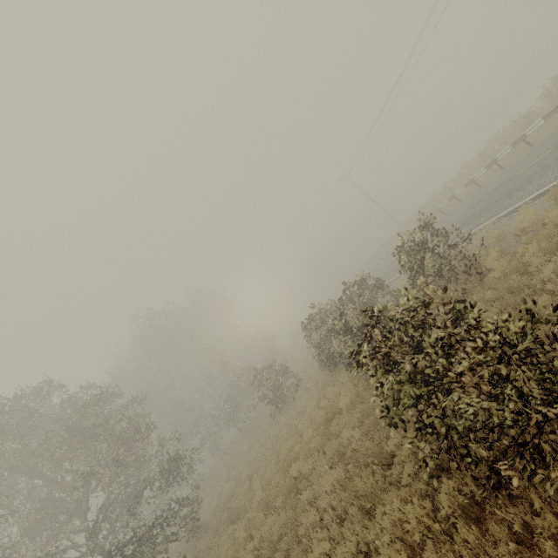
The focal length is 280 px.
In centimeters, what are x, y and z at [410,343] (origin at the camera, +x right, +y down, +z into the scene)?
(242, 120, 515)

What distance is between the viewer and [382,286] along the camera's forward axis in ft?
48.5

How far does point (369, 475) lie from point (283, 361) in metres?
32.2

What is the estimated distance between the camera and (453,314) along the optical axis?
5.11 meters

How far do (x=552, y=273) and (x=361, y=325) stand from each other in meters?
5.80

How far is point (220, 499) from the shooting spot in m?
17.2

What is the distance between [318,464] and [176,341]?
2330 cm

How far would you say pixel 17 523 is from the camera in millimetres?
12820

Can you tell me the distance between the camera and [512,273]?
25.8ft

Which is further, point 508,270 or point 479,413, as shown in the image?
point 508,270

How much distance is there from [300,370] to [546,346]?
83.1 ft

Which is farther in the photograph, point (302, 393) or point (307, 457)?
point (302, 393)

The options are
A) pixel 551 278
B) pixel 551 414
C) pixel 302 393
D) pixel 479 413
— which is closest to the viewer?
pixel 551 414

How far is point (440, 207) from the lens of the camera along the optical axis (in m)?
23.3

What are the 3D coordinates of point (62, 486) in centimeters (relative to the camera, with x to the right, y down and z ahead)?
(-1040, 998, 1339)

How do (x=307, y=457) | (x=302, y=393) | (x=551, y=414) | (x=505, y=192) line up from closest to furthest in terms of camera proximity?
(x=551, y=414), (x=307, y=457), (x=505, y=192), (x=302, y=393)

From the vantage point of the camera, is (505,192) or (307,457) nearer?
(307,457)

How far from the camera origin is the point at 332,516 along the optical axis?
6656mm

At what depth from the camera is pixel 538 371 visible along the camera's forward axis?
3689 millimetres
